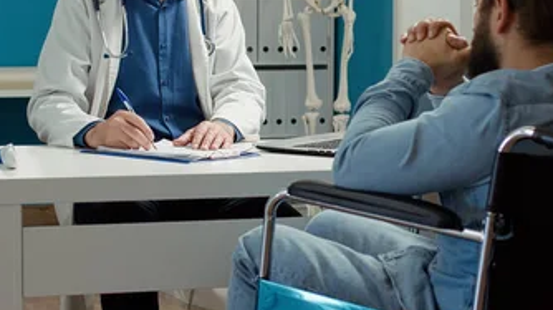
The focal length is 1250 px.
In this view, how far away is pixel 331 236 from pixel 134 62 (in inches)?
36.2

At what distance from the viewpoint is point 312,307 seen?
5.84 feet

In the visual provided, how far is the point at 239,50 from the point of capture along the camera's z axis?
2.96m

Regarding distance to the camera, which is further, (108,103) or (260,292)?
(108,103)

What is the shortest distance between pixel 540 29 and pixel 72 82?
127cm

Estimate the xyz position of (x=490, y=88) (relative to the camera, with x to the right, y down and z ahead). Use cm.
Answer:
(28, -9, 165)

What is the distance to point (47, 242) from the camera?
2040 mm

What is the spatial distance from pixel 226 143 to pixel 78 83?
385mm

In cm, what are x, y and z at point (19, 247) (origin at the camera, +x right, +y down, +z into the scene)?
(-42, 15, 202)

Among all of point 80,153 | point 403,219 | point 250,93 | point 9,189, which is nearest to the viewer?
point 403,219

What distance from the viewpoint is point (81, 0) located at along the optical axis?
2767 mm

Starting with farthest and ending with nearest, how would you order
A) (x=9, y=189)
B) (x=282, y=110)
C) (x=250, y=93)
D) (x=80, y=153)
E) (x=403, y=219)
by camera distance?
(x=282, y=110), (x=250, y=93), (x=80, y=153), (x=9, y=189), (x=403, y=219)

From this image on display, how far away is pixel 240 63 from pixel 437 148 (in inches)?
52.1

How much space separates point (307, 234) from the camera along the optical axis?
190 centimetres

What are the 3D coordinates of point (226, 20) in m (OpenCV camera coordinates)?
(-0.12, -0.32, 2.94)

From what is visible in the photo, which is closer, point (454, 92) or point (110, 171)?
point (454, 92)

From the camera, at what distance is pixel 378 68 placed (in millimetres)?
4828

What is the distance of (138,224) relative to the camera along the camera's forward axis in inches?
82.7

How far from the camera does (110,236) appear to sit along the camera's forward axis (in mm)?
2078

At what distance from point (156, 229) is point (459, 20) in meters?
2.42

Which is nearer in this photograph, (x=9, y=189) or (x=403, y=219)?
(x=403, y=219)

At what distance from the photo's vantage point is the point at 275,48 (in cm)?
512

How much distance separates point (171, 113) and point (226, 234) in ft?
2.46
